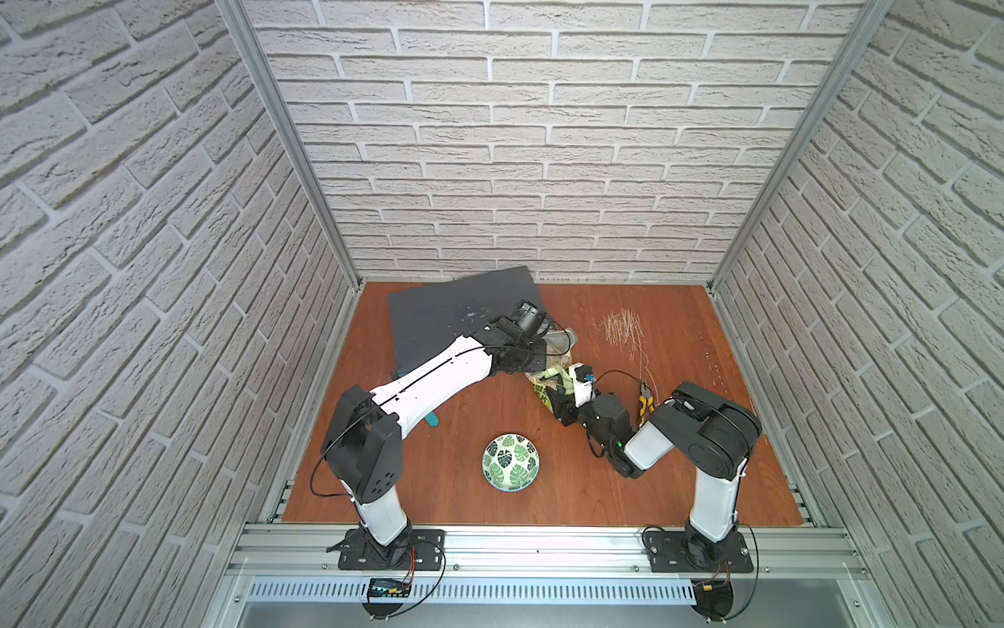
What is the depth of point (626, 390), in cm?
99.4
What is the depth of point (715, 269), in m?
1.231
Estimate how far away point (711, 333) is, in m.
1.111
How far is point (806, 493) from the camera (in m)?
0.880
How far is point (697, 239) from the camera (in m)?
1.153
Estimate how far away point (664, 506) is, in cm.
81.6
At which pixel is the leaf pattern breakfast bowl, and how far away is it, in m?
(511, 462), 0.858 m
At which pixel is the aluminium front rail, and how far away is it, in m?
(514, 552), 0.774 m
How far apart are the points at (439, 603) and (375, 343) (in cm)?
64.6
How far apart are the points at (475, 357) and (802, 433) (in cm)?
83.7
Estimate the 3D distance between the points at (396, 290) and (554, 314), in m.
0.511
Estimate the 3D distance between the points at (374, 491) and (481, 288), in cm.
81.3
